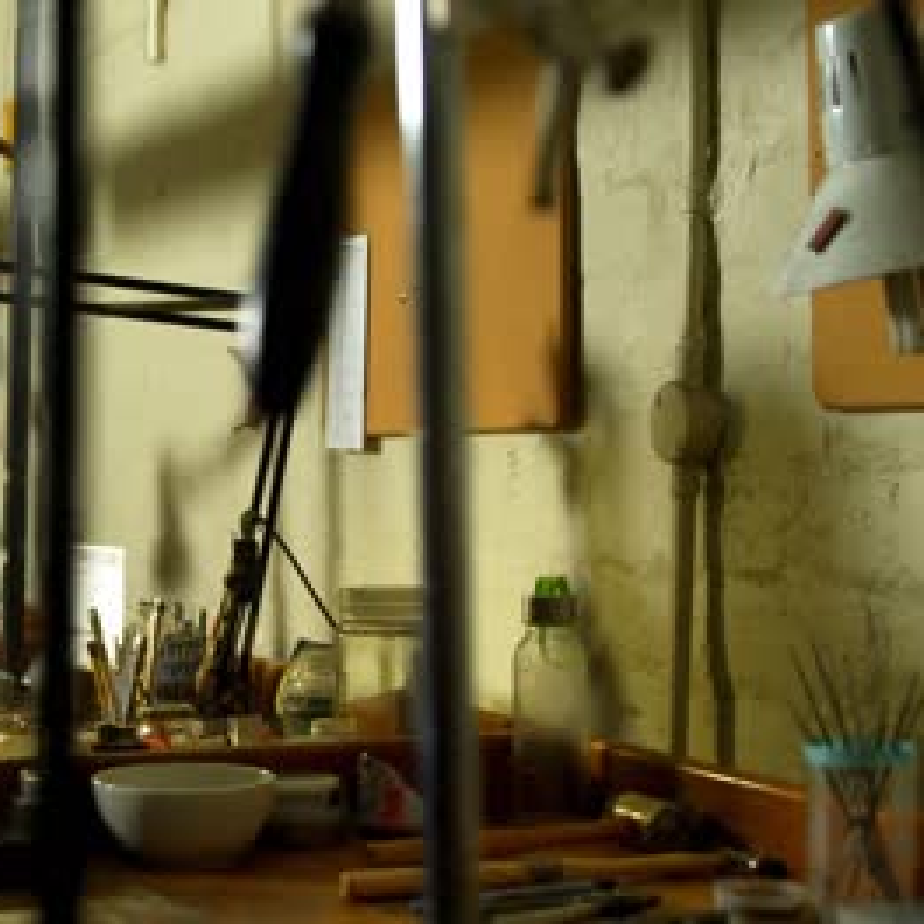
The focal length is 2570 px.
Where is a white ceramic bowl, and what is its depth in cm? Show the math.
Pixel: (187, 810)
Edge pixels: (96, 803), (267, 810)
Span in pixels = sqrt((267 - 96)^2 + (810 - 803)^2) = 171 px
Actual span ≈ 12.7 cm
Distance from the camera = focal length * actual span / span in pixels = 2570 * 12.7 / 171 = 190.9 cm
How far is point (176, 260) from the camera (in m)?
3.13
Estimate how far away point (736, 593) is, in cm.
206.5
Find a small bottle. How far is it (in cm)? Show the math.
Pixel: (551, 705)
Edge pixels: (547, 813), (551, 579)
Span in pixels = sqrt((551 - 547)^2 + (813 - 579)^2) = 234 px
Actual span ≈ 19.2 cm
Distance from the camera = focal length * actual span / span in pixels = 2570 * 19.2 / 234 = 210.9 cm
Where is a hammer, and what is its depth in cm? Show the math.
Pixel: (554, 834)
Edge pixels: (369, 855), (694, 820)
Span in pixels = sqrt((694 - 369)^2 + (855 - 820)^2) = 327 px
Actual span ≈ 24.4 cm
Distance from the camera = focal length * actual span / span in pixels = 2570 * 24.4 / 327 = 191.8 cm
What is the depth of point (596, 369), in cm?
221.9
